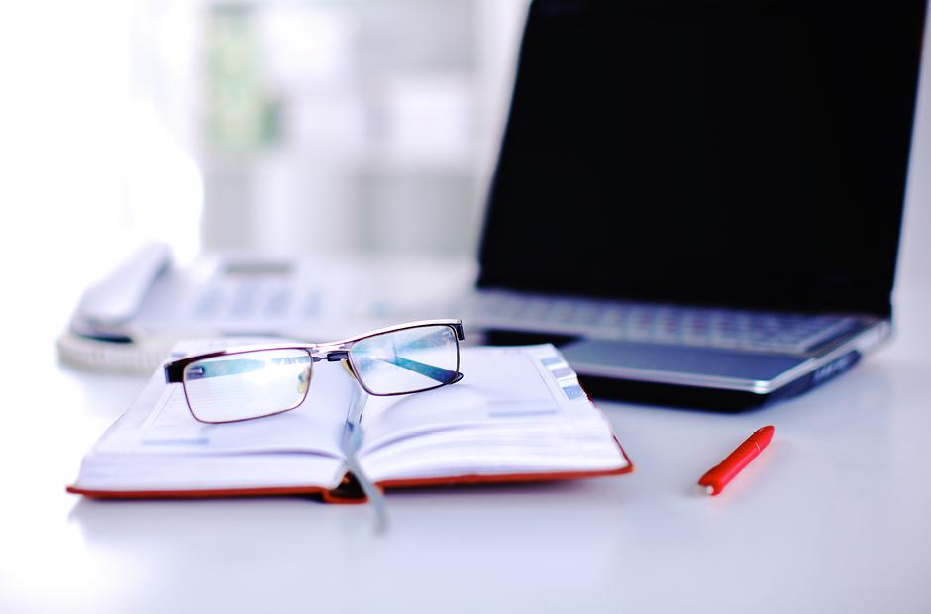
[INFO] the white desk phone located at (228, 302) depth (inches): 38.4
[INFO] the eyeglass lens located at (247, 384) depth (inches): 25.7
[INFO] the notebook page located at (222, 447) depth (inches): 24.3
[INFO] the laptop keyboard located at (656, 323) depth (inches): 35.7
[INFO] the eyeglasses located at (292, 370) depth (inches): 26.0
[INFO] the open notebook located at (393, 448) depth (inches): 24.1
